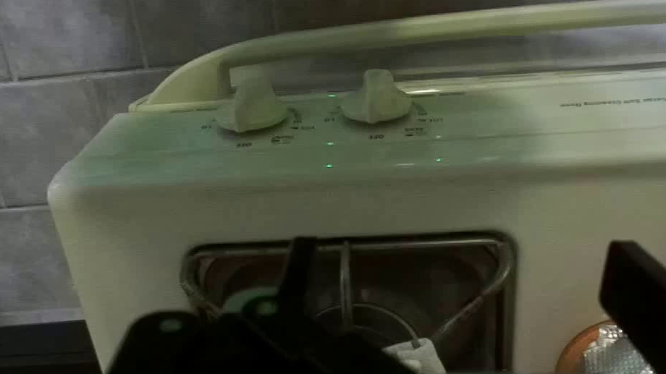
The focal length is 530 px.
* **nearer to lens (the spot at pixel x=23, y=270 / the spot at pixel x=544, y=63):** The spot at pixel x=544, y=63.
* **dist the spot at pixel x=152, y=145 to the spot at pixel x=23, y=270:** 1320 millimeters.
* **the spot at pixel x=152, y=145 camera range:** 386 millimeters.
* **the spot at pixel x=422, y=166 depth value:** 330 millimeters.
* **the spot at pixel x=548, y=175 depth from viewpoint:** 322 millimeters.
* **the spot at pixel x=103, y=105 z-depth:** 1297 millimeters.
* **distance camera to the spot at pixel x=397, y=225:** 346 millimeters.
